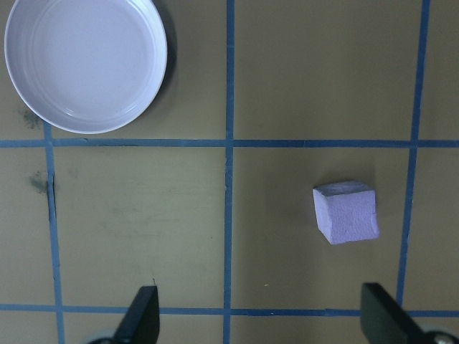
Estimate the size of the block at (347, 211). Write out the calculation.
Actual size ≈ 7.4 cm
Endpoints: (316, 216), (375, 207)
Apparent size = √((375 − 316)² + (216 − 207)²) = 60 px
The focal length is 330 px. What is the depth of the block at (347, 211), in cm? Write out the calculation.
Depth = focal length × actual size ÷ apparent size = 330 × 7.4 ÷ 60 = 40.7 cm
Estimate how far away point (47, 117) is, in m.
0.412
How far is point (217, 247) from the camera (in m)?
0.454
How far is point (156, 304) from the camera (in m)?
0.142
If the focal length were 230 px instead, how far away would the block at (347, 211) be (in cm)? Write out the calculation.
Depth = focal length × actual size ÷ apparent size = 230 × 7.4 ÷ 60 = 28.4 cm
